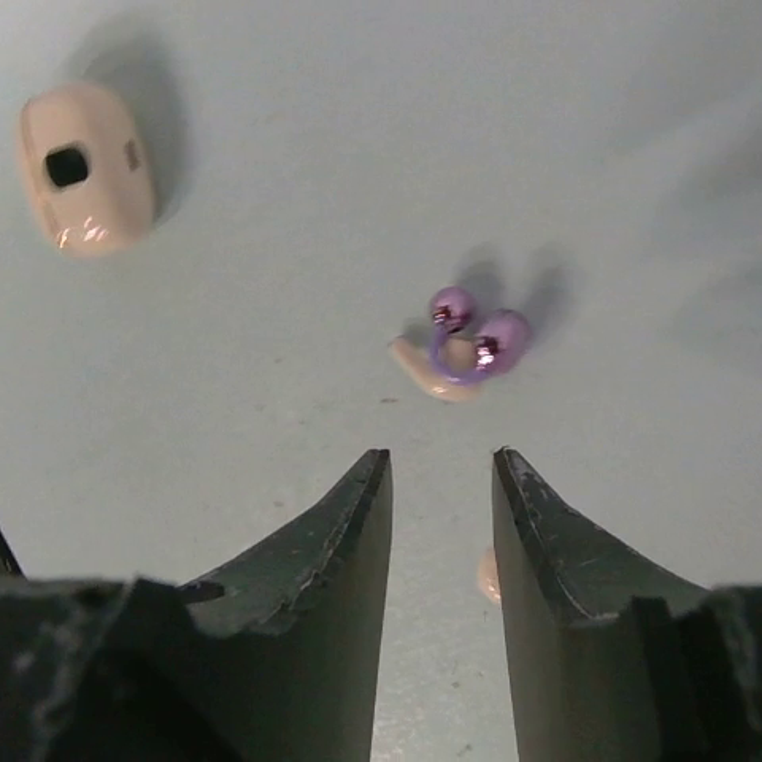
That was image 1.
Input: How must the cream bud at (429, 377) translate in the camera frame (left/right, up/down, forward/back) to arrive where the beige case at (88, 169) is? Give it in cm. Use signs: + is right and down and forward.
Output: -10.7, -6.5, +0.9
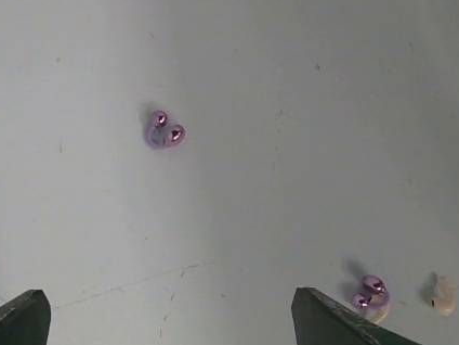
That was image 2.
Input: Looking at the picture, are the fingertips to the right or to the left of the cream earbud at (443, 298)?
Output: left
